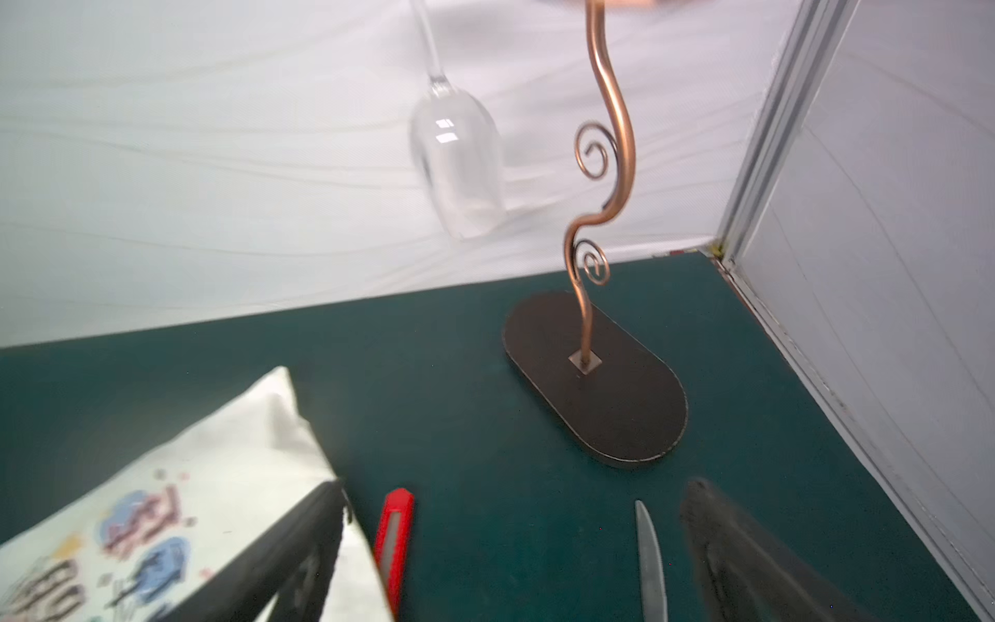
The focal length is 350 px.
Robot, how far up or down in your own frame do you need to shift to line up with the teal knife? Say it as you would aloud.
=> down by twenty centimetres
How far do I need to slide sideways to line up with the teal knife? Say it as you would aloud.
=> right by twelve centimetres
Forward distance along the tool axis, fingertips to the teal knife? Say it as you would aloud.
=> ten centimetres
